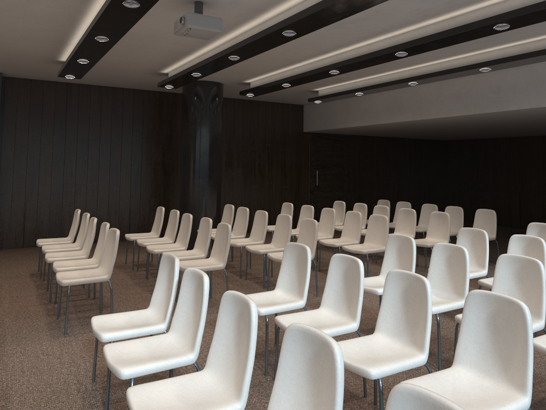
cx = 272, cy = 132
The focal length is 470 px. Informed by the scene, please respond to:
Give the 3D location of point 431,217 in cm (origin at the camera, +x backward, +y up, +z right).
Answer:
(-732, -133, 247)

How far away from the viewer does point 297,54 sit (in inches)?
262

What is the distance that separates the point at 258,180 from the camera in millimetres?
11217

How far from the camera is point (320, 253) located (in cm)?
704

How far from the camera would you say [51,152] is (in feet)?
29.4

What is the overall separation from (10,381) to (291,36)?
3810mm

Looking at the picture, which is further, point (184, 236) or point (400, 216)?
point (400, 216)

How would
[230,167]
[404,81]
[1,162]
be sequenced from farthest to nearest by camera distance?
1. [230,167]
2. [1,162]
3. [404,81]

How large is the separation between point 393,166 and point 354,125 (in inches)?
150

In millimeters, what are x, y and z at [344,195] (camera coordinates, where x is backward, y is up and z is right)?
(-12553, -1688, 1927)

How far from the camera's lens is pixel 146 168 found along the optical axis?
9877mm

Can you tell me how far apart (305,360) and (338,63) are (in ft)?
16.1

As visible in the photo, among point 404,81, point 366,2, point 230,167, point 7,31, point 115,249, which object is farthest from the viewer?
point 230,167

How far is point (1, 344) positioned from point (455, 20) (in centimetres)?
528

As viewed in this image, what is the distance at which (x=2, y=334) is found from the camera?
4237 millimetres

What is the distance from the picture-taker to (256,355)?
3854mm

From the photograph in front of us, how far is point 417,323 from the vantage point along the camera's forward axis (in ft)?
9.28

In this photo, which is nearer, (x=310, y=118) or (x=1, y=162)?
(x=1, y=162)

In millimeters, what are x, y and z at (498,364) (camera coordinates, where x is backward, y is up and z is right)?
(-2397, -1187, 1156)

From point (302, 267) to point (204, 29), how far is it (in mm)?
2349

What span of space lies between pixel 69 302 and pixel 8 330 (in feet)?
2.97

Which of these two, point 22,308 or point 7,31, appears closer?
point 22,308

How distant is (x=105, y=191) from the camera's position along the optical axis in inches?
371
